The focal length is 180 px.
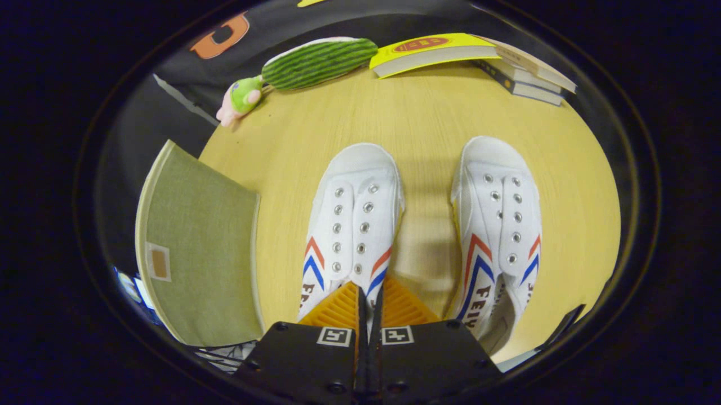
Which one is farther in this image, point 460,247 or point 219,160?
point 219,160

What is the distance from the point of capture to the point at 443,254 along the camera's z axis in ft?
0.503

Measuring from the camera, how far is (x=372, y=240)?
135 millimetres

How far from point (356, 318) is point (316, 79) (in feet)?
1.581

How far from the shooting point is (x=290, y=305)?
168 mm

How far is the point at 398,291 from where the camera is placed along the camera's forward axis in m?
0.115

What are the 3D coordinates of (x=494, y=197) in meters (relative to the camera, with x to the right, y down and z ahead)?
(0.108, -0.007, 0.124)

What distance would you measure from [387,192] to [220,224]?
19.5 cm

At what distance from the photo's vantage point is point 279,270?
19.1 cm

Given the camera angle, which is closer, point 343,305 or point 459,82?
point 343,305

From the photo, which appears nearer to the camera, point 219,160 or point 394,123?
point 394,123

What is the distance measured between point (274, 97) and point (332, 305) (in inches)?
24.91

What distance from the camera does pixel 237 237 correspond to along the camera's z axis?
0.611 ft

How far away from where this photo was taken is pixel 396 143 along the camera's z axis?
21.2cm

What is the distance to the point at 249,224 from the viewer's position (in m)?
0.213

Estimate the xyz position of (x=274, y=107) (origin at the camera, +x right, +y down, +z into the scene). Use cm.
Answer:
(-24.8, -30.1, 37.5)

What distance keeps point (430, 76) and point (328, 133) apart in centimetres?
26.2
